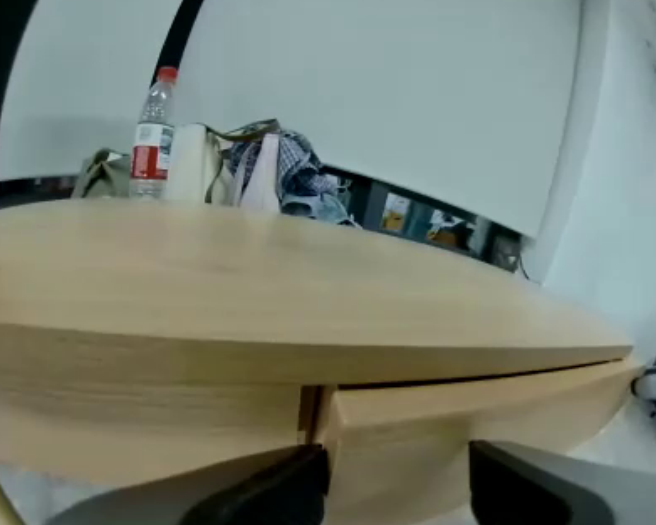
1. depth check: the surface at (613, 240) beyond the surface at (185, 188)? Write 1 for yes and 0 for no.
1
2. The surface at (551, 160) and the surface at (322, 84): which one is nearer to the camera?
The surface at (322, 84).
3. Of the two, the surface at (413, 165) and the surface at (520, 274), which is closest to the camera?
The surface at (413, 165).
